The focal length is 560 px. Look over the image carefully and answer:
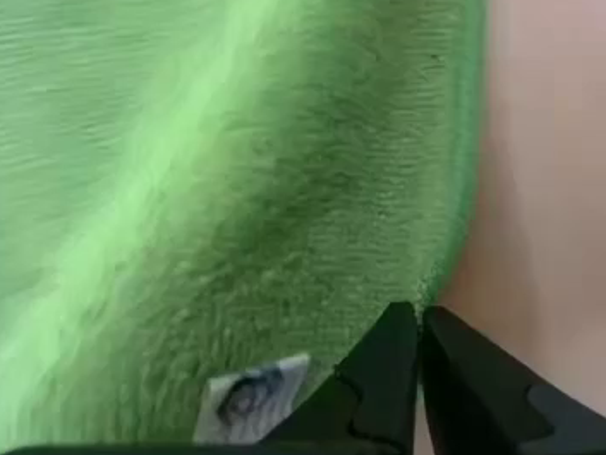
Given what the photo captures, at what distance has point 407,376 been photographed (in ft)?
0.24

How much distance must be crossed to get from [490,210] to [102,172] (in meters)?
0.08

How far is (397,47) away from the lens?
0.369 ft

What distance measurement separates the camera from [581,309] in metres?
0.11

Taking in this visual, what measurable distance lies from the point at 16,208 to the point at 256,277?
5.1cm

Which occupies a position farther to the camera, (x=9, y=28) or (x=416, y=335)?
(x=9, y=28)

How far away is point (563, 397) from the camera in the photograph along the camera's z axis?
65mm

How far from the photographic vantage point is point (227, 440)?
0.370ft

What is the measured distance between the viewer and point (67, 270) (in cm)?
11.6

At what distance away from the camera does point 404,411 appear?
0.07m

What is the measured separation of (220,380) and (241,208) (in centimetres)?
3.5

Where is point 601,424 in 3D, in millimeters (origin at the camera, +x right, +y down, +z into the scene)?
(33, 22, 58)

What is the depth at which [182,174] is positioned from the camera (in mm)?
112

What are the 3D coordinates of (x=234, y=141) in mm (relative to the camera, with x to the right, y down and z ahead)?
(-13, -17, 111)

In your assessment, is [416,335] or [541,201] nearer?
[416,335]

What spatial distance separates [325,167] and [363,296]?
0.03 m

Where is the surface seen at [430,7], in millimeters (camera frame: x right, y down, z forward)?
(26, -45, 112)

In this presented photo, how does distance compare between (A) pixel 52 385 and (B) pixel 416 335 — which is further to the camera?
(A) pixel 52 385

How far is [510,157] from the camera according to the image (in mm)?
111

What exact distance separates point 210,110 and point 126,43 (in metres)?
0.02

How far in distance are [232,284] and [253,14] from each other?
5.4 centimetres
